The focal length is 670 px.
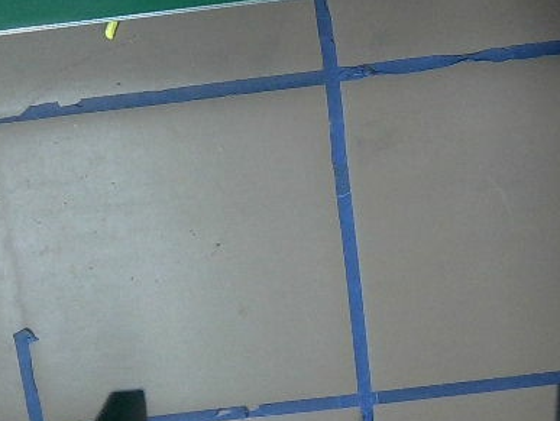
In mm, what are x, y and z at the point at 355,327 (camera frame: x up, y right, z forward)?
(-86, 56, 501)

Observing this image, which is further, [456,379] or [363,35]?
[456,379]

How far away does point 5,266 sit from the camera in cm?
49.8

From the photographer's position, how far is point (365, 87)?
460mm

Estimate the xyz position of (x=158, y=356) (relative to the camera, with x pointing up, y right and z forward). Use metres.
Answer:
(-0.108, -0.090, 0.510)

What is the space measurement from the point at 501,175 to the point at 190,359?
26.4 cm

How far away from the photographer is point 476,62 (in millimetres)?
454

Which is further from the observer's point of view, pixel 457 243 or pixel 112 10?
pixel 457 243

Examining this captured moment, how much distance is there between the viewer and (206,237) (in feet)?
1.602

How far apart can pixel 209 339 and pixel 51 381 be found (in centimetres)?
12.4

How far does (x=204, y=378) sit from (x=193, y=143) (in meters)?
0.177

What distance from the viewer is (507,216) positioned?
0.478 m

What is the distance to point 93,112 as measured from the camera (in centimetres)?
47.0

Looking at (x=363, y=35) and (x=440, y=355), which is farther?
(x=440, y=355)

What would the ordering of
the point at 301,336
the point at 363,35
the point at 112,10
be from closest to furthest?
the point at 112,10
the point at 363,35
the point at 301,336

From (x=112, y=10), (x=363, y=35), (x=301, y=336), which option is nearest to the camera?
(x=112, y=10)

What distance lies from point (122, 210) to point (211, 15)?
153 millimetres

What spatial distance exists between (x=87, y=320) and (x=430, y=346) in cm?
25.4

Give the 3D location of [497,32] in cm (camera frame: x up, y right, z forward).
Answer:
(12.2, 14.9, 44.9)

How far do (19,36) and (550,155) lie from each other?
38.0 cm

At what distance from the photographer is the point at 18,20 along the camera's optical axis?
38.3 centimetres

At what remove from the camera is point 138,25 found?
0.455m

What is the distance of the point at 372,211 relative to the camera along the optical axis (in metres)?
0.480
